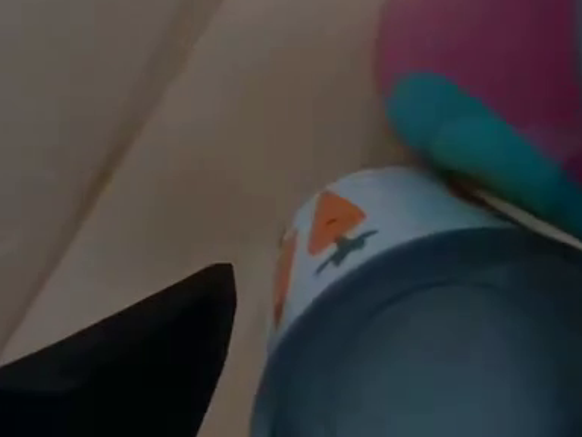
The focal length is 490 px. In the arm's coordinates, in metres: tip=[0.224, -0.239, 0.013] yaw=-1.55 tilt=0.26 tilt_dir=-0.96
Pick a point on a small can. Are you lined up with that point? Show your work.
Small can: pixel (452, 361)
Spot straight below the gripper: (409, 290)
Gap right in the picture ≈ -0.003 m
Gap up in the picture ≈ 0.001 m
Picture right, in the arm's axes = (cos(yaw), sin(yaw)) = (cos(-1.55), sin(-1.55)) = (0.021, -1.000)
Picture up, in the arm's axes = (-sin(yaw), cos(yaw)) = (1.000, 0.021)
Move = gap right × picture right + gap up × picture up = -0.003 × (0.021, -1.000) + 0.001 × (1.000, 0.021) = (0.001, 0.003) m
Target = tip + move = (0.224, -0.239) + (0.001, 0.003) = (0.225, -0.236) m
Distance to move = √(0.001² + 0.003²) = 0.003 m
Lined up (within 0.02 m)? 0.003 < 0.02, so yes
